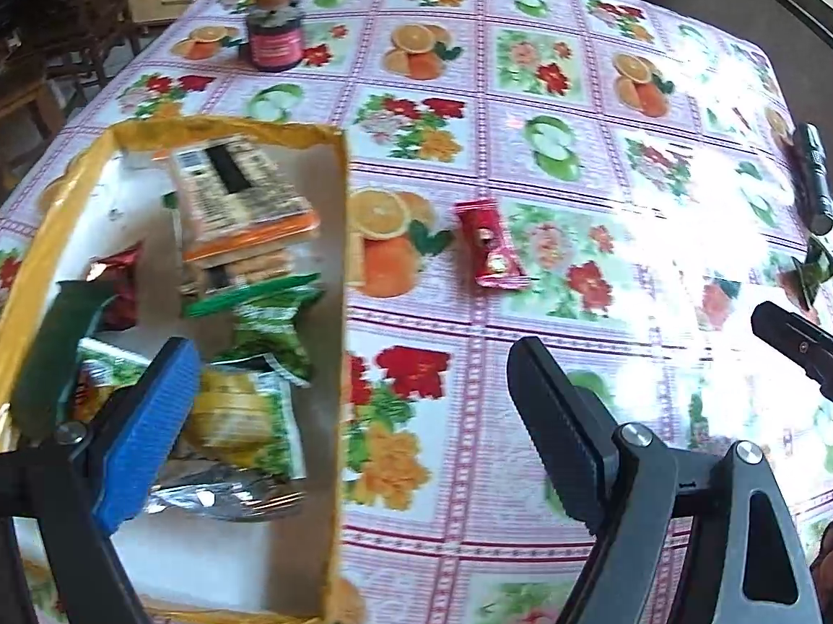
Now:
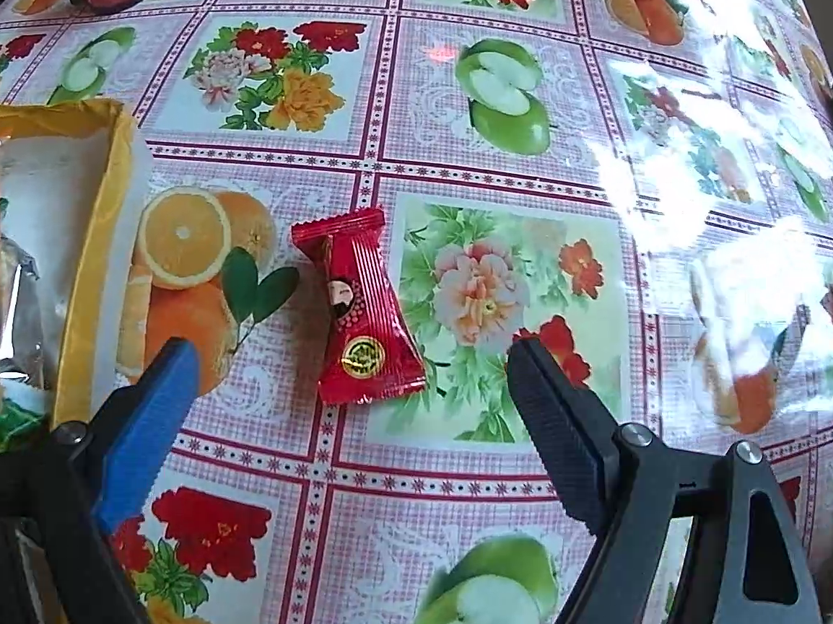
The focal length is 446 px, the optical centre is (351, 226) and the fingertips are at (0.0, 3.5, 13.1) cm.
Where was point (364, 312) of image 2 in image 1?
[498, 243]
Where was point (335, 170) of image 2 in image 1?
[463, 183]
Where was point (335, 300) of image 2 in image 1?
[481, 238]
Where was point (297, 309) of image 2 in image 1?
[454, 250]
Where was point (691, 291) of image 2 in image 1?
[669, 255]
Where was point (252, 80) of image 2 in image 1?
[402, 130]
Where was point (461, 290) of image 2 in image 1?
[540, 244]
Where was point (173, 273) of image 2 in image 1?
[375, 232]
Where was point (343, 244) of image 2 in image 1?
[482, 212]
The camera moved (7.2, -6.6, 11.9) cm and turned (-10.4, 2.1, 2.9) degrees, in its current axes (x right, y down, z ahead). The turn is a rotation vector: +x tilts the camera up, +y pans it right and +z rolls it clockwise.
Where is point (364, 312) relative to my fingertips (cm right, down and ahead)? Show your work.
Same point in image 1: (498, 243)
Lens distortion: small
Without the rotation = (498, 243) rotated by (10.4, -2.1, -2.9) degrees = (480, 155)
Parallax in y = 155 - 312 = -157 px
Pixels from centre = 155 - 226 = -71 px
Depth = (focal length · move down - pixels from centre · move ahead) / parallax = (446 · (-6.6) - (-71) · 11.9) / (-157) = (-2943.6 - (-844.9)) / (-157) = -2098.7 / (-157) = 13.4 cm
Right of the camera = (x - centre x) · depth / focal length = (364 - 351) · 13.4 / 446 = 0.4 cm
Down from the camera = (y - centre y) · depth / focal length = (312 - 226) · 13.4 / 446 = 2.6 cm
Offset = (right, down, depth) - fingertips = (0.4, 2.6, 13.4) - (0.0, 3.5, 13.1) = (0.4, -0.9, 0.3) cm
Between the fingers? maybe
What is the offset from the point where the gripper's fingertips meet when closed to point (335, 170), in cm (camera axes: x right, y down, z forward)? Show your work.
Same point in image 1: (463, 183)
Lens distortion: small
Without the rotation = (463, 183) rotated by (10.4, -2.1, -2.9) degrees = (445, 94)
Parallax in x = 445 - 335 = 110 px
Pixels from centre = 445 - 351 = 94 px
Depth = (focal length · move right - pixels from centre · move ahead) / parallax = (446 · 7.2 - 94 · 11.9) / 110 = (3211.2 - 1118.6) / 110 = 2092.6 / 110 = 19.0 cm
Right of the camera = (x - centre x) · depth / focal length = (335 - 351) · 19.0 / 446 = -0.7 cm
Down from the camera = (y - centre y) · depth / focal length = (170 - 226) · 19.0 / 446 = -2.4 cm
Offset = (right, down, depth) - fingertips = (-0.7, -2.4, 19.0) - (0.0, 3.5, 13.1) = (-0.7, -5.9, 5.9) cm
Between the fingers? no
